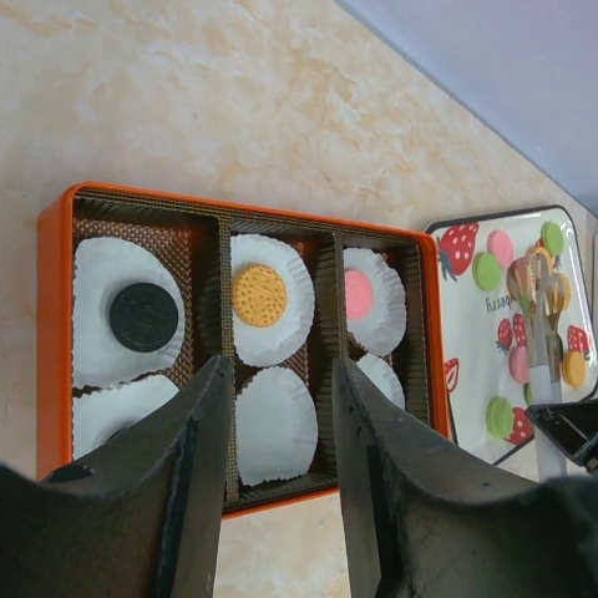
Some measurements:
Which horizontal direction in the frame leads the black disc to the pink cookie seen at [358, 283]?
A. right
B. left
A. right
right or left: gripper position relative to the tray seen at [181, 227] in the photo?
A. left
B. right
B. right
Which way does the tray seen at [181, 227] have to go in the picture to reach the black disc? Up or down?
A. down
B. up
A. down
